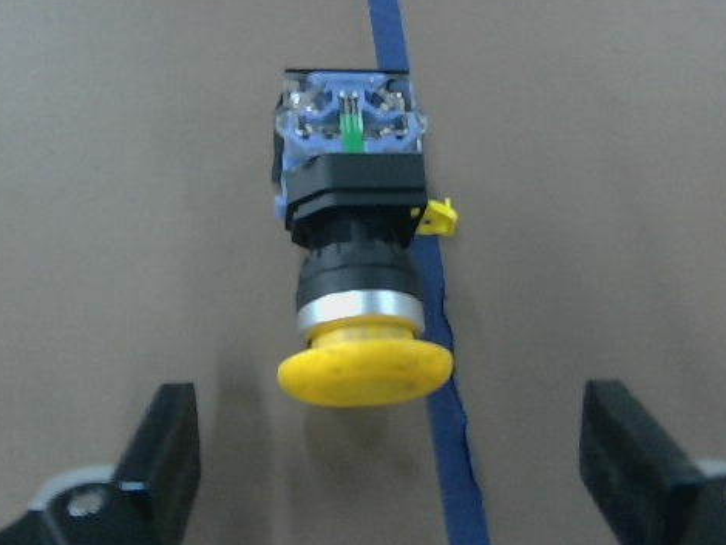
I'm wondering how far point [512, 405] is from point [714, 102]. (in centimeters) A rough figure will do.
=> 12 cm
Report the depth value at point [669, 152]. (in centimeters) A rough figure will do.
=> 22 cm
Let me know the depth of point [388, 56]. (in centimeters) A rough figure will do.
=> 22 cm
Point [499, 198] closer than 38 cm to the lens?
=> yes
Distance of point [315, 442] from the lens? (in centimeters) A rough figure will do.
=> 17 cm
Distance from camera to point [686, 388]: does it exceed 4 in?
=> yes
